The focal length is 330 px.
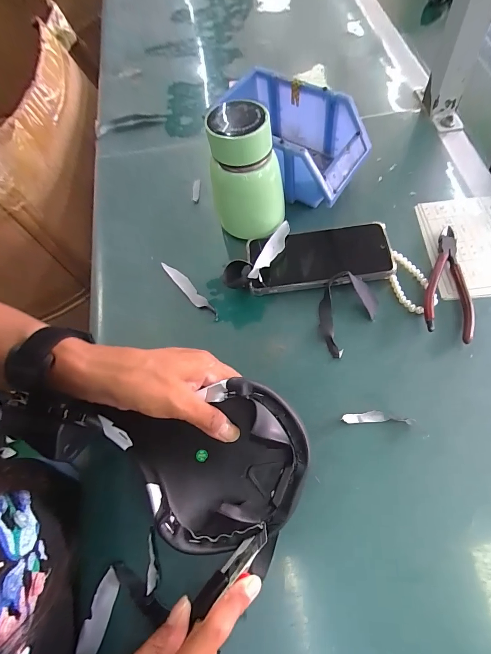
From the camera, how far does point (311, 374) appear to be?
329 millimetres

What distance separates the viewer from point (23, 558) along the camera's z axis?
189 mm

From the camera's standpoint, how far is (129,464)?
0.327 metres

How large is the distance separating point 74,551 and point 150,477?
0.105 m

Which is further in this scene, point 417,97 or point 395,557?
point 417,97

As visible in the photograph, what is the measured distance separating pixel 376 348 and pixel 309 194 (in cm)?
21.9

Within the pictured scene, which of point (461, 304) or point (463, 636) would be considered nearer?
point (463, 636)

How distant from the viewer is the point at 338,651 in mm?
217

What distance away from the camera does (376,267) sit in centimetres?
36.1

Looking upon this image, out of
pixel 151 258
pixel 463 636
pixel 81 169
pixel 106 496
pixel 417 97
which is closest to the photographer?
pixel 463 636

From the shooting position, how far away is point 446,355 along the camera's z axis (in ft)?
1.035

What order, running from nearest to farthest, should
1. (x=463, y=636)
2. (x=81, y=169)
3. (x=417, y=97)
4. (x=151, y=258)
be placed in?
1. (x=463, y=636)
2. (x=151, y=258)
3. (x=417, y=97)
4. (x=81, y=169)

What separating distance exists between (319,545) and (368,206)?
16.22 inches

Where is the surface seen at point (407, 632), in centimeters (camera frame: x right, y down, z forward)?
(13.0, 24.6, 21.2)

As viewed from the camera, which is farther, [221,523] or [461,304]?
[461,304]

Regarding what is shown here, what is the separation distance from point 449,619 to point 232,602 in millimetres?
180

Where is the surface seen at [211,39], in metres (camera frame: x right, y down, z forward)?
(-0.048, -0.515, 0.699)

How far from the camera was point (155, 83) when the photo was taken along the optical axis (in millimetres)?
655

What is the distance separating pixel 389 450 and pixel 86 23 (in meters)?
1.309

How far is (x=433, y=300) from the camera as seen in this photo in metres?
0.337

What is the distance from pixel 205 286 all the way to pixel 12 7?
0.753m

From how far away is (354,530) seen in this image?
26.2 centimetres

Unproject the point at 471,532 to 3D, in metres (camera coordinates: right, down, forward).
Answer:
(0.199, 0.182, 0.237)
